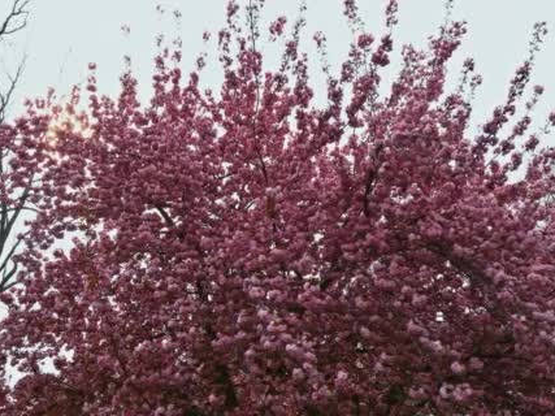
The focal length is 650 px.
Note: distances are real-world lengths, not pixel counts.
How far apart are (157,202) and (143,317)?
1447mm

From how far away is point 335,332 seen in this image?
6.99 meters

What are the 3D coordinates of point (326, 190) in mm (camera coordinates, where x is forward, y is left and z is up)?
(7404, -566, 201)

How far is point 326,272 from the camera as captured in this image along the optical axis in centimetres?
703

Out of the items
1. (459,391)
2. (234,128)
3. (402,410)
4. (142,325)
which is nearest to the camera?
(459,391)

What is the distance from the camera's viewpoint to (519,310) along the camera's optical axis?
19.0ft

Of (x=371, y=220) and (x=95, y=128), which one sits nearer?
(x=371, y=220)

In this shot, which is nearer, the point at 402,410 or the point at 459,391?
the point at 459,391

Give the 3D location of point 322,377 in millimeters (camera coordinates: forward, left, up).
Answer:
(6061, -427, -1587)

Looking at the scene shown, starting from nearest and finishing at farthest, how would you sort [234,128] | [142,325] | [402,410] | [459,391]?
[459,391]
[402,410]
[142,325]
[234,128]

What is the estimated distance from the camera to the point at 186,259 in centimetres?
758

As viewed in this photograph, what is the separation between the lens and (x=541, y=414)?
6.38 meters

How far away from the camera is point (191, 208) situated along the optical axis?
832 cm

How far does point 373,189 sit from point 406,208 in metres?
0.59

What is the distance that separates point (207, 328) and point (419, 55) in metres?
4.72

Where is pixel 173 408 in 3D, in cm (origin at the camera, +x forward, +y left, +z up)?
(727, 115, -223)

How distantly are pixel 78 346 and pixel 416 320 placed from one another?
432cm

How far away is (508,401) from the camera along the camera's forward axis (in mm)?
6652

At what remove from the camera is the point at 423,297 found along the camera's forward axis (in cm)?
594

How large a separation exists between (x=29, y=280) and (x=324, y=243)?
13.3ft

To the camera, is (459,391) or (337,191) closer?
(459,391)

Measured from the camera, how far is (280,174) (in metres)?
8.60

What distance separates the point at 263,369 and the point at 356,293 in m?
1.27
